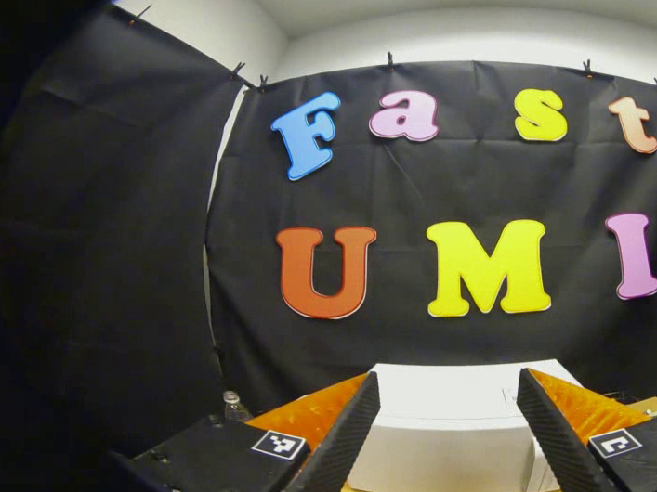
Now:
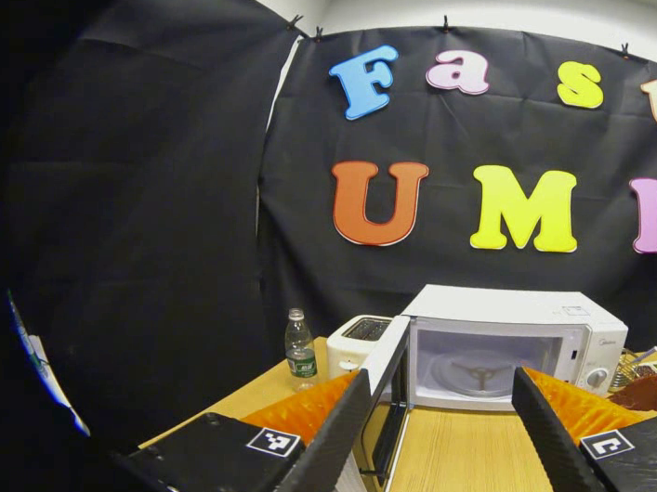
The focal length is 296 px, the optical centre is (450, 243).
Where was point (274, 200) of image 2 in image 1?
[222, 270]
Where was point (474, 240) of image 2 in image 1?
[433, 309]
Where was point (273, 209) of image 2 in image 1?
[222, 280]
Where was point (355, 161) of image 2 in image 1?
[299, 227]
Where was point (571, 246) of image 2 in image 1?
[544, 303]
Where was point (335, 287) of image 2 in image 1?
[291, 362]
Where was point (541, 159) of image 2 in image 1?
[502, 207]
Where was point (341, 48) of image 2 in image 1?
[284, 98]
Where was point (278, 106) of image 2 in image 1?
[222, 166]
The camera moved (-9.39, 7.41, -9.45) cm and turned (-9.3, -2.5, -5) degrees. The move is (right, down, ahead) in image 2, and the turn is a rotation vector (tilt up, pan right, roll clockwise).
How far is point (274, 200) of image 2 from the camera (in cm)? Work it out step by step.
In image 1: (222, 270)
Lens distortion: too large to triangulate
Depth by eye: about 87.2 cm
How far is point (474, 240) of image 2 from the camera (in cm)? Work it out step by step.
In image 1: (433, 309)
Lens distortion: too large to triangulate
Depth by eye: about 87.5 cm
